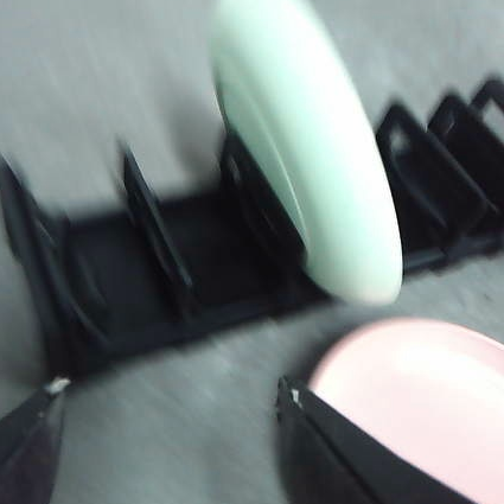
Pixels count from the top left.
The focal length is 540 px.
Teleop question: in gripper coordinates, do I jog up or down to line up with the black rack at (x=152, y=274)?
down
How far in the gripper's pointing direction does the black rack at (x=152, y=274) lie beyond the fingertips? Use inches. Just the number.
9.4
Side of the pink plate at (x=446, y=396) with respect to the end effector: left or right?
right
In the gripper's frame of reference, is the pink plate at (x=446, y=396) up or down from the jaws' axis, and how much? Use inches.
5.1 down
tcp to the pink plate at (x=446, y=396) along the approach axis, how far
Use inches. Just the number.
7.6
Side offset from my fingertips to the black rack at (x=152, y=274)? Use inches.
0.6 left
